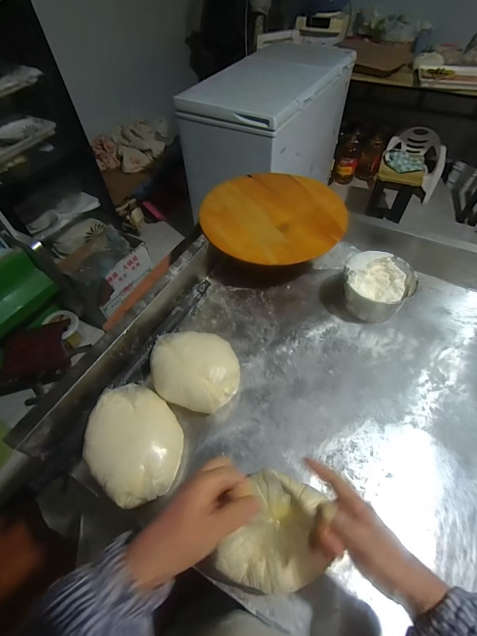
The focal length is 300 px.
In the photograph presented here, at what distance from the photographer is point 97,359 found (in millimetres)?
542

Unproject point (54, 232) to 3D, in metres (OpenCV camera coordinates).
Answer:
(-0.931, -0.431, 1.536)

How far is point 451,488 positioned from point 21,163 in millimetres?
1849

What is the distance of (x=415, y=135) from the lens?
2.209 meters

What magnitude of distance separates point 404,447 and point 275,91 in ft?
5.126

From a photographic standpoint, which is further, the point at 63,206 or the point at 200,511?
the point at 63,206

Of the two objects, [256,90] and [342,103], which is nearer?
[256,90]

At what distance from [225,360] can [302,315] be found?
23.7 cm

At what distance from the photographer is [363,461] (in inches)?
20.25

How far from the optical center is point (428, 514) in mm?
470

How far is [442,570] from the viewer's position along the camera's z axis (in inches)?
17.03

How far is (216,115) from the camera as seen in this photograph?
52.94 inches

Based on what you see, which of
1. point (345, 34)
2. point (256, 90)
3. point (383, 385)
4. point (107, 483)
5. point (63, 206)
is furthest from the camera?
point (345, 34)

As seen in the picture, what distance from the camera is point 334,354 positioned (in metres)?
0.639

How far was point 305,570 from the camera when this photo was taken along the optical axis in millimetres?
382

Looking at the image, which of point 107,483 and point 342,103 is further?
point 342,103

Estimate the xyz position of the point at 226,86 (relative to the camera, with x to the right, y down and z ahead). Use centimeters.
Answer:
(-5.7, -111.6, 146.2)

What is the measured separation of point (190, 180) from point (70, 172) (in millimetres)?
634

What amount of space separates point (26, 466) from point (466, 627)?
1406mm

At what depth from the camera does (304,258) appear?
0.687 m

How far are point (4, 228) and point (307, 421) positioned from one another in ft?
4.444

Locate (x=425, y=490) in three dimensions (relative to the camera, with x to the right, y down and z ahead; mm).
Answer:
(301, 277, 489)

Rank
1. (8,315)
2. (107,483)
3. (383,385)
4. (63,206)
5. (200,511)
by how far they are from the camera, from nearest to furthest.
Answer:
(200,511), (107,483), (383,385), (8,315), (63,206)
